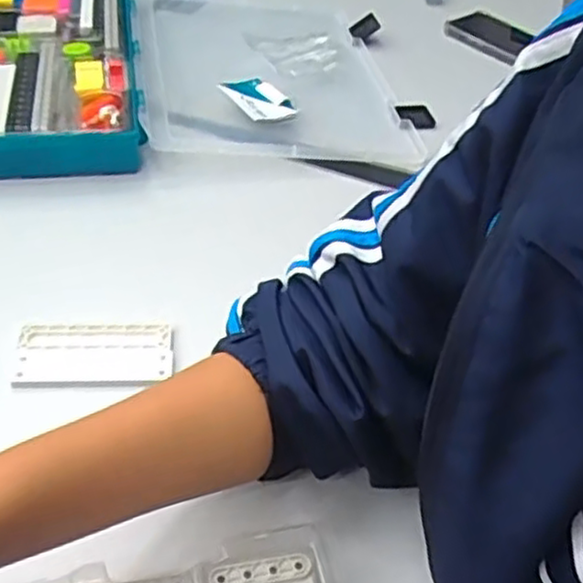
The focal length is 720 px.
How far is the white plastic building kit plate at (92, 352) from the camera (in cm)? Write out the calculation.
Endpoints: (14, 356), (174, 354)
Actual size ≈ 10.5 cm
Size in the image = √((174 − 14)² + (356 − 354)²) = 160 px
Distance from the camera = focal length × actual size / size in the image = 720 × 10.5 / 160 = 47.2 cm
